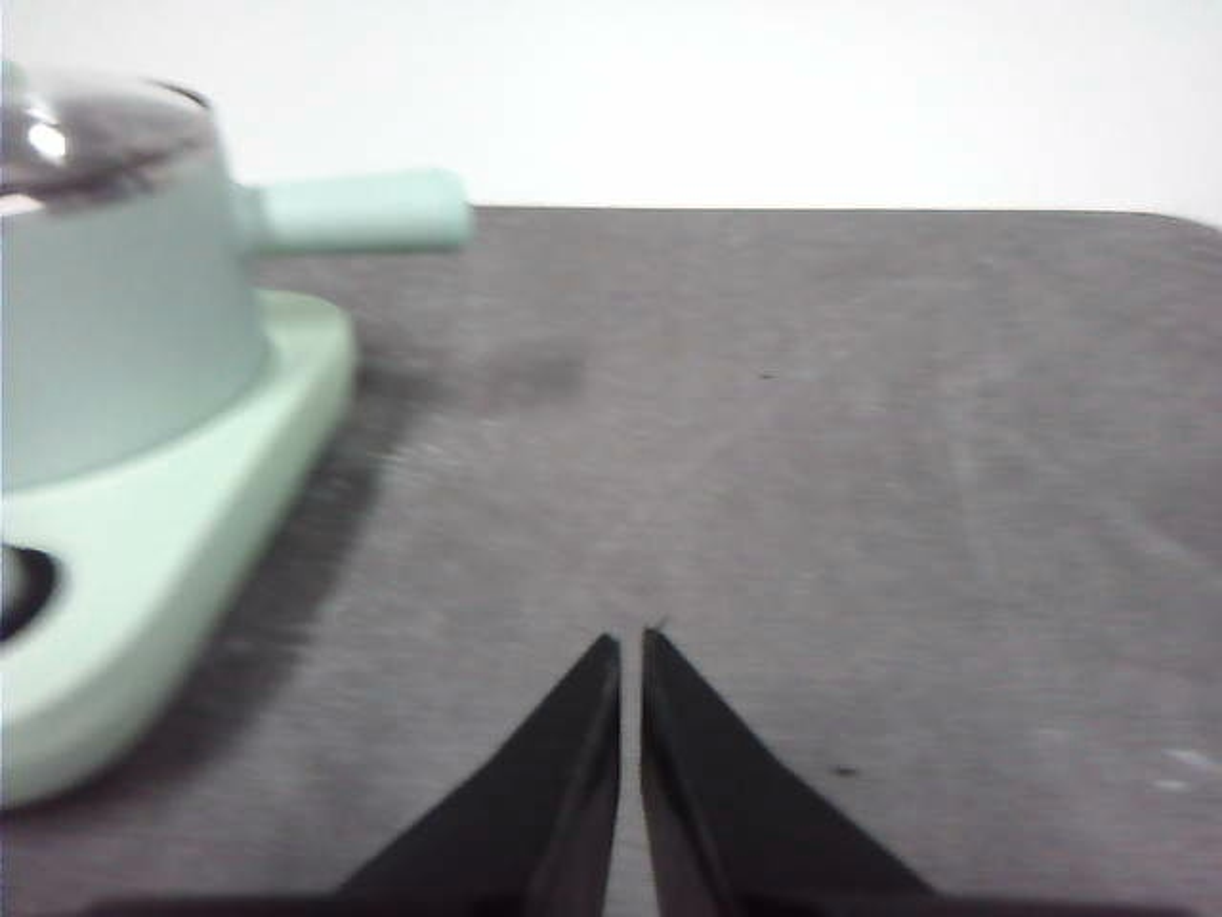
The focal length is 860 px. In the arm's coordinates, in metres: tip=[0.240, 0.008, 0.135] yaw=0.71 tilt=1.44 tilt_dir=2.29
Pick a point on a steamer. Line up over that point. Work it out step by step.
Steamer: pixel (107, 287)
Going straight down, the gripper lands: below the picture
Offset right in the picture ≈ -0.155 m
Offset up in the picture ≈ 0.156 m
Picture right, in the arm's axes = (cos(yaw), sin(yaw)) = (cos(0.71), sin(0.71)) = (0.758, 0.652)
Picture up, in the arm's axes = (-sin(yaw), cos(yaw)) = (-0.652, 0.758)
Move = offset right × picture right + offset up × picture up = -0.155 × (0.758, 0.652) + 0.156 × (-0.652, 0.758) = (-0.219, 0.017) m
New position = tip + move = (0.240, 0.008) + (-0.219, 0.017) = (0.021, 0.025) m
Length of the move = √((-0.219)² + 0.017²) = 0.220 m
Lined up before moving (within 0.02 m)? 0.220 ≥ 0.02, so no
